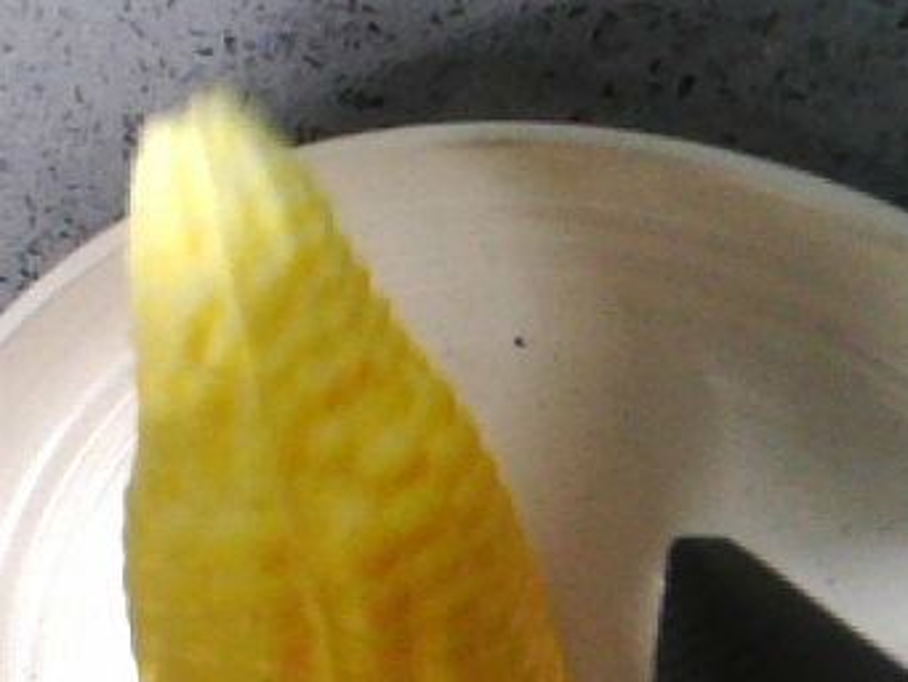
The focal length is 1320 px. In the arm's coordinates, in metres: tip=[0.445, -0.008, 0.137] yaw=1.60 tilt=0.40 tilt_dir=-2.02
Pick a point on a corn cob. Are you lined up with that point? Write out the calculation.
Corn cob: pixel (342, 656)
Going straight down, the gripper lands at: (340, 605)
Gap right in the image ≈ 0.000 m
Gap up in the image ≈ -0.005 m
Image right, in the arm's axes = (cos(yaw), sin(yaw)) = (cos(1.60), sin(1.60)) = (-0.029, 1.000)
Image up, in the arm's axes = (-sin(yaw), cos(yaw)) = (-1.000, -0.029)
Move = gap right * image right + gap up * image up = 0.000 * (-0.029, 1.000) + (-0.005) * (-1.000, -0.029) = (0.005, 0.000) m
New position = tip + move = (0.445, -0.008) + (0.005, 0.000) = (0.450, -0.008) m
Distance to move = sqrt(0.005^2 + 0.000^2) = 0.005 m
Lined up (within 0.02 m)? 0.005 < 0.02, so yes
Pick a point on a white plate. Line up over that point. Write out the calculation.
White plate: pixel (768, 310)
Going straight down, the gripper lands at: (340, 605)
Gap right in the image ≈ 0.036 m
Gap up in the image ≈ 0.023 m
Image right, in the arm's axes = (cos(yaw), sin(yaw)) = (cos(1.60), sin(1.60)) = (-0.029, 1.000)
Image up, in the arm's axes = (-sin(yaw), cos(yaw)) = (-1.000, -0.029)
Move = gap right * image right + gap up * image up = 0.036 * (-0.029, 1.000) + 0.023 * (-1.000, -0.029) = (-0.024, 0.035) m
New position = tip + move = (0.445, -0.008) + (-0.024, 0.035) = (0.421, 0.027) m
Distance to move = sqrt((-0.024)^2 + 0.035^2) = 0.042 m
Lined up already (within 0.02 m)? 0.042 >= 0.02, so no
